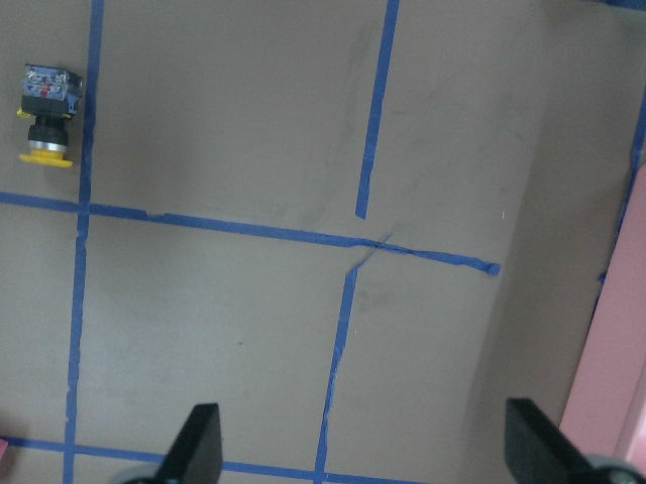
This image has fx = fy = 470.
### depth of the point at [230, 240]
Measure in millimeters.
419 millimeters

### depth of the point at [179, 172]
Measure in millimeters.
408 millimeters

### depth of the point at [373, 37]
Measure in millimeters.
393 millimeters

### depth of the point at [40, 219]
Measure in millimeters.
412 millimeters

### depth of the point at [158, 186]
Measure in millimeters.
410 millimeters

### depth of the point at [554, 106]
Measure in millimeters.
407 millimeters

